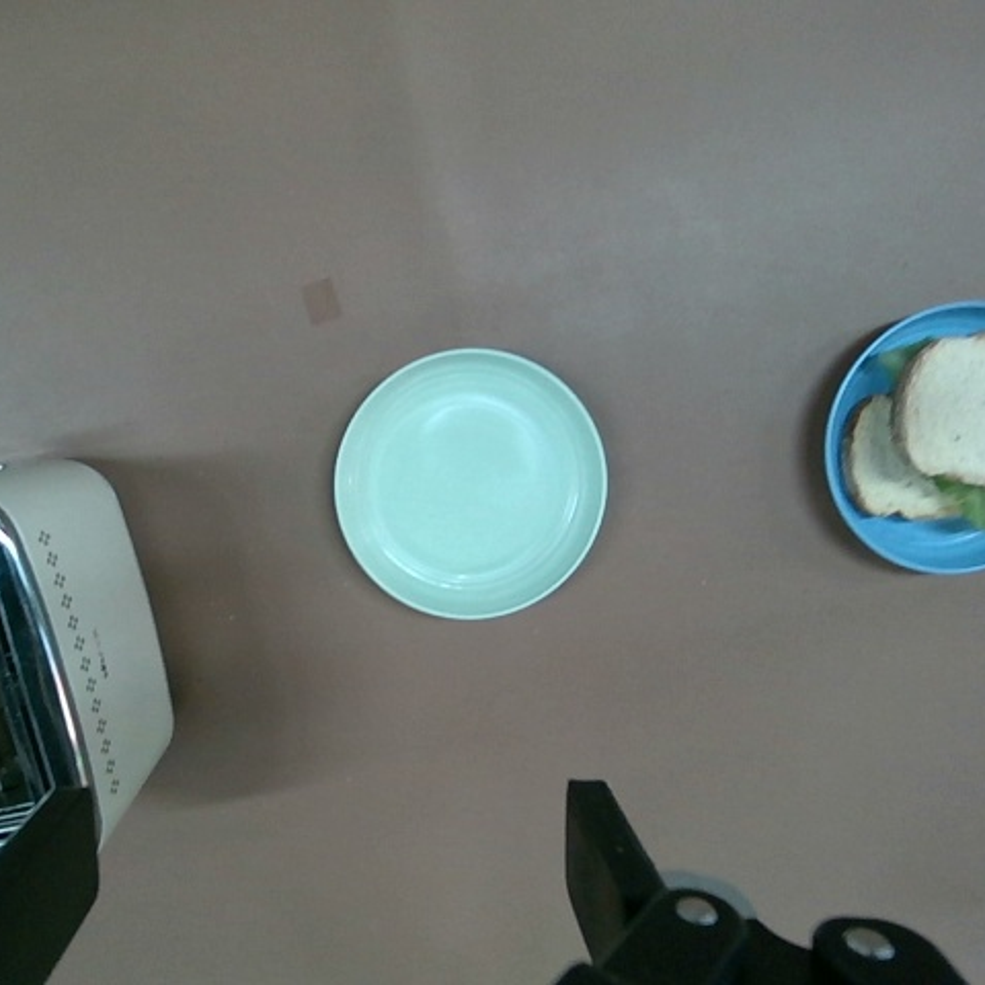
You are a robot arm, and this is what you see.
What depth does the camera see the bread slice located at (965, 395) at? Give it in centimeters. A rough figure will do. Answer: approximately 57 centimeters
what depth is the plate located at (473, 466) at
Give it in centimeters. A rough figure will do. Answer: approximately 60 centimeters
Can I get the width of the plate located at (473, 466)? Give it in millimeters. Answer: approximately 198 millimeters
